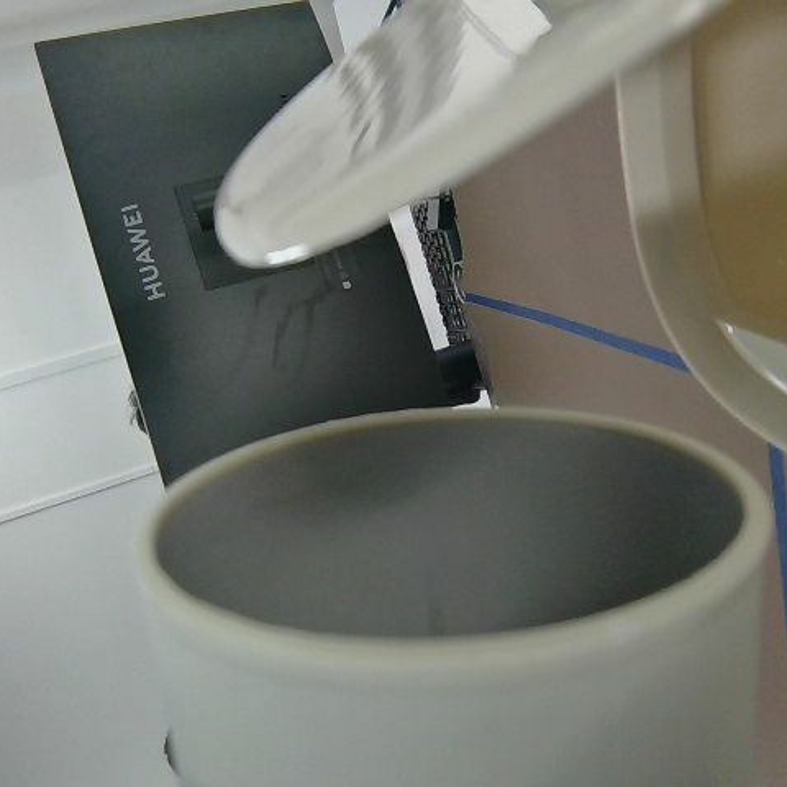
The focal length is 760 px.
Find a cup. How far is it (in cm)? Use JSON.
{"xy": [461, 556], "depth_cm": 14.0}
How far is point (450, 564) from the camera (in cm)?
14.0
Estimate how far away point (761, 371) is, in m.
0.179
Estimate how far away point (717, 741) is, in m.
0.097
